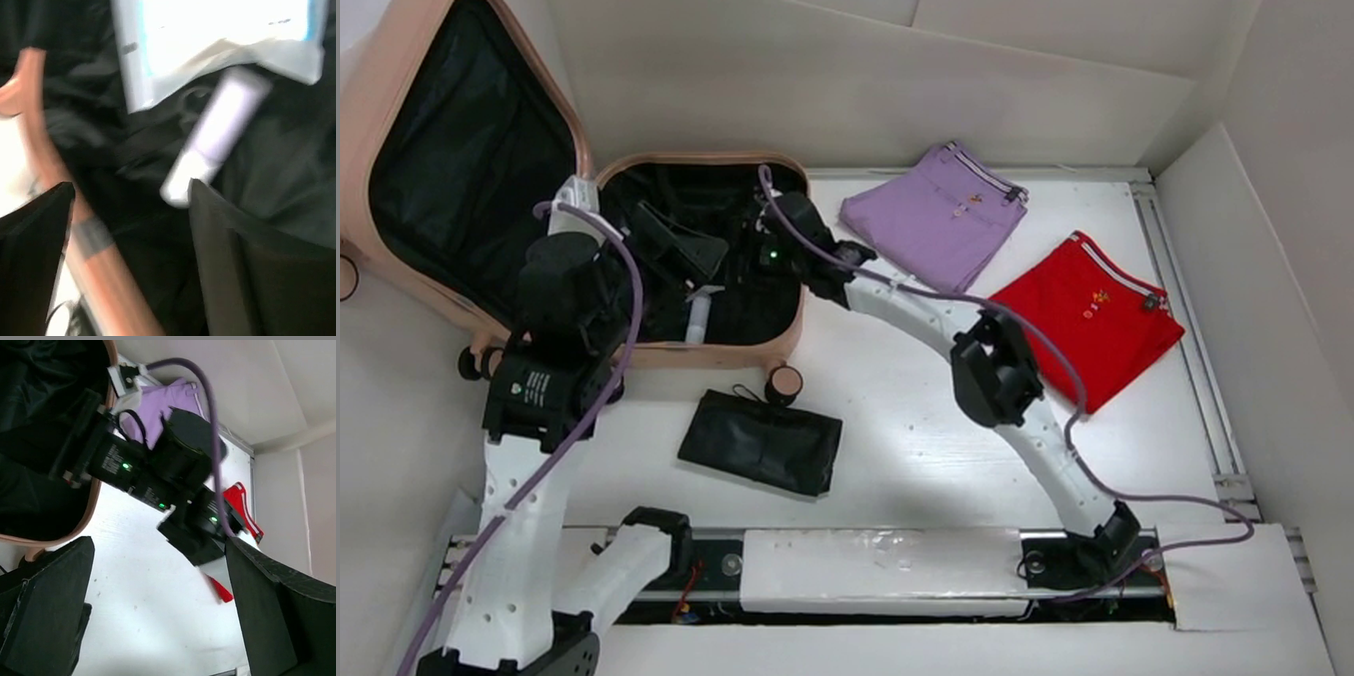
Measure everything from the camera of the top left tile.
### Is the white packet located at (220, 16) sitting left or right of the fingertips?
right

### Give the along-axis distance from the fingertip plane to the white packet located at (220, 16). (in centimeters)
12.4

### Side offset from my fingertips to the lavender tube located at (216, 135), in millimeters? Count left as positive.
-62

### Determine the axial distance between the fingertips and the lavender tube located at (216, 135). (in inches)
3.1

